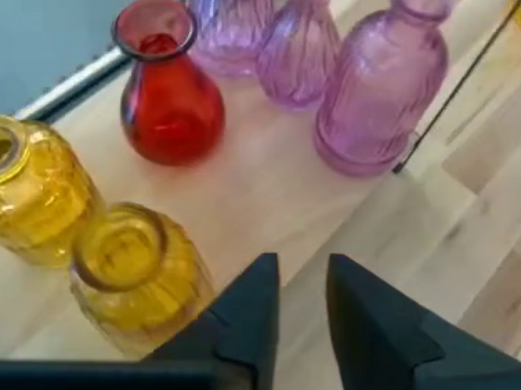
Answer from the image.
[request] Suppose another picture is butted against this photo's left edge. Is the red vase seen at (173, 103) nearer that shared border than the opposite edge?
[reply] Yes.
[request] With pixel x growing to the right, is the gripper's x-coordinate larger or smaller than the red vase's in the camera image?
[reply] Larger.
